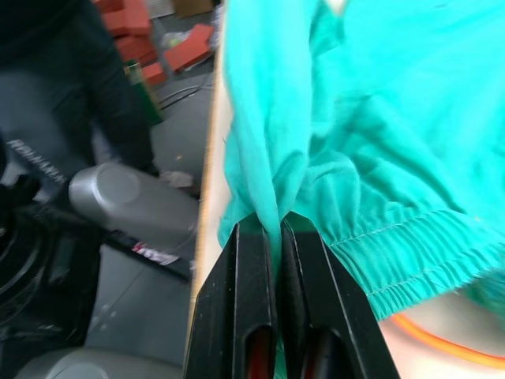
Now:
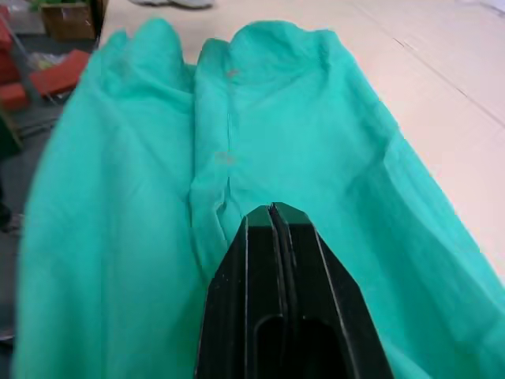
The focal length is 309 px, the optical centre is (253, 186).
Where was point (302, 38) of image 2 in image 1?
out of view
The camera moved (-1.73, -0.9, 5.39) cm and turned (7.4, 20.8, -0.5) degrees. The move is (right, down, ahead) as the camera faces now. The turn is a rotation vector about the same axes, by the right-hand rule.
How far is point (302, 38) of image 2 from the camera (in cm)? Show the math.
Same point in image 1: out of view, so can't triangulate
Estimated depth ≈ 27.8 cm
